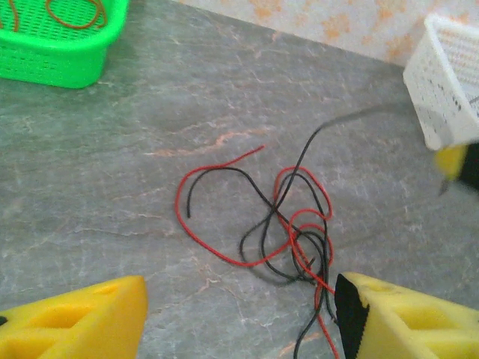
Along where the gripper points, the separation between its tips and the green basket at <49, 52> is 9 inches.
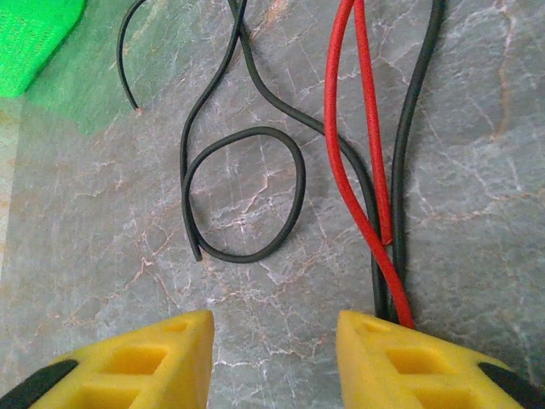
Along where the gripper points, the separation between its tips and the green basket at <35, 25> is 12 inches.
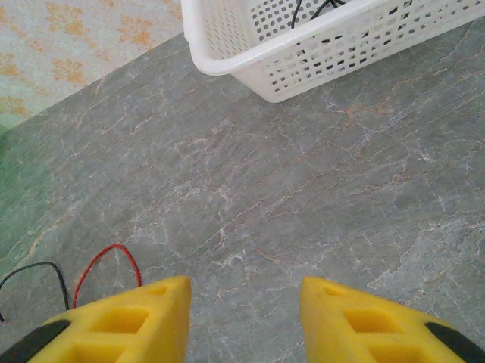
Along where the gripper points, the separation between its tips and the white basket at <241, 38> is 12 inches.
